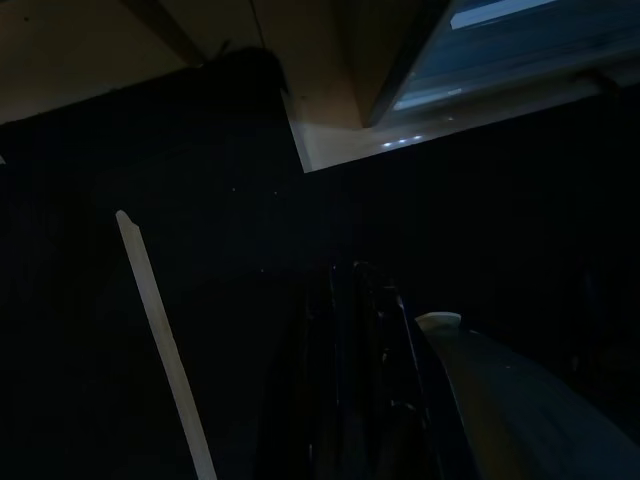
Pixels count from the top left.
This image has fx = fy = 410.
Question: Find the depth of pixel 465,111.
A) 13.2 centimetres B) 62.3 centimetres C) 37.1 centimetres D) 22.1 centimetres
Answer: B)

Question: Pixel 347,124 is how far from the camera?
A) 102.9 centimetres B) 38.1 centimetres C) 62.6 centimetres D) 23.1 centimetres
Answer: C)

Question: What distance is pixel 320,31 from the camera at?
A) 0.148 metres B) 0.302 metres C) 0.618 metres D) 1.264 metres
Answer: C)

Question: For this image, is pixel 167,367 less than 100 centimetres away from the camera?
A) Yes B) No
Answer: A)

